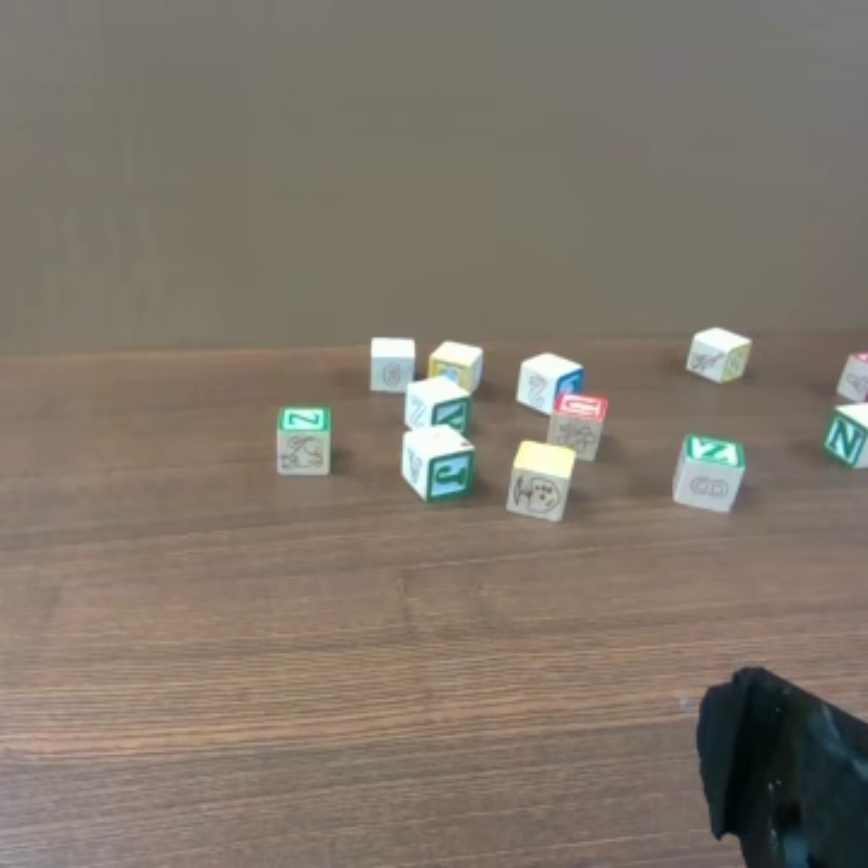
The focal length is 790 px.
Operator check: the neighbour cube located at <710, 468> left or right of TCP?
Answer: Right.
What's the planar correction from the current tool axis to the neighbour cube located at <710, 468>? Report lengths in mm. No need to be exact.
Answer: Right 202 millimetres, down 132 millimetres.
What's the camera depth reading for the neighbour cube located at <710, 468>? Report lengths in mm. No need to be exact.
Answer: 428 millimetres.
